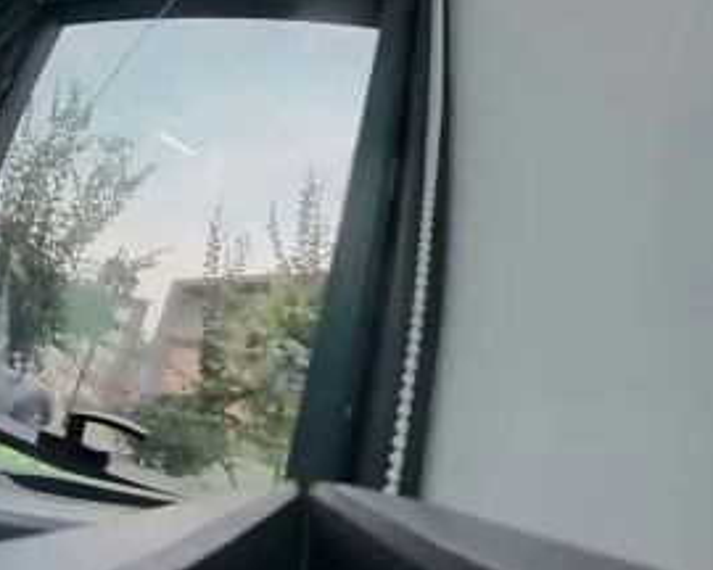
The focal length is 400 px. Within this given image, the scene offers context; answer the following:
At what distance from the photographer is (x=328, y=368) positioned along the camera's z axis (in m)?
0.278

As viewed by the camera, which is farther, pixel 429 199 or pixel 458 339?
pixel 429 199

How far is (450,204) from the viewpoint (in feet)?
0.974

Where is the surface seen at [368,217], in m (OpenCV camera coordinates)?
(0.010, -0.057, 0.332)

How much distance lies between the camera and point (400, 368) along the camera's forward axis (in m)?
0.246

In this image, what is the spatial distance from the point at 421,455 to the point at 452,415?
0.040 metres

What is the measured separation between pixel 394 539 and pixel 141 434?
51.1cm

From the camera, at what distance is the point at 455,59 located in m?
0.367

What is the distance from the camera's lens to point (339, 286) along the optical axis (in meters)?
0.305

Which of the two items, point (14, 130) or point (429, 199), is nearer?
point (429, 199)

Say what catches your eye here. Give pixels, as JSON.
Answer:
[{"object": "chain", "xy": [421, 267]}]

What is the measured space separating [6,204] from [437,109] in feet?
2.176

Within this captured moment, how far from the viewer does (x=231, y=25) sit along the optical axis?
1.909 ft

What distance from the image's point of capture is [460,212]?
269mm

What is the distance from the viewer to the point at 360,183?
1.142ft

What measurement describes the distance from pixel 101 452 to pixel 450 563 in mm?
549

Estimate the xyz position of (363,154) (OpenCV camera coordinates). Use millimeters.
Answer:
(7, -123, 363)
